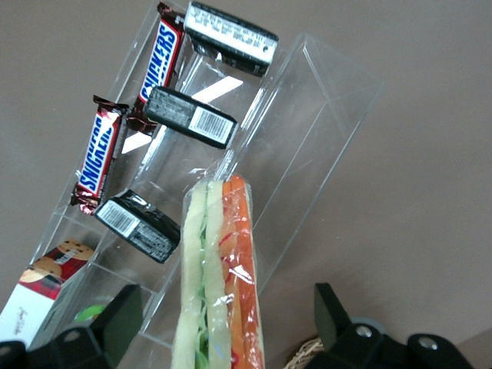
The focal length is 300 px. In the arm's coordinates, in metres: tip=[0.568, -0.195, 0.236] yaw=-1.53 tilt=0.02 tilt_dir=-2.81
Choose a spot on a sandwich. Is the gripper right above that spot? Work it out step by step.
Sandwich: at (220, 268)
Where the gripper would land: (234, 255)
Offset right in the picture ≈ -0.009 m
Offset up in the picture ≈ -0.007 m
Picture right, in the arm's axes = (cos(yaw), sin(yaw)) = (cos(-1.53), sin(-1.53)) = (0.041, -0.999)
Picture up, in the arm's axes = (-sin(yaw), cos(yaw)) = (0.999, 0.041)
Move = offset right × picture right + offset up × picture up = -0.009 × (0.041, -0.999) + (-0.007) × (0.999, 0.041) = (-0.007, 0.009) m
New position = tip + move = (0.568, -0.195) + (-0.007, 0.009) = (0.561, -0.186) m
Length of the move = √((-0.007)² + 0.009²) = 0.011 m
Lined up (within 0.02 m)? 0.011 < 0.02, so yes
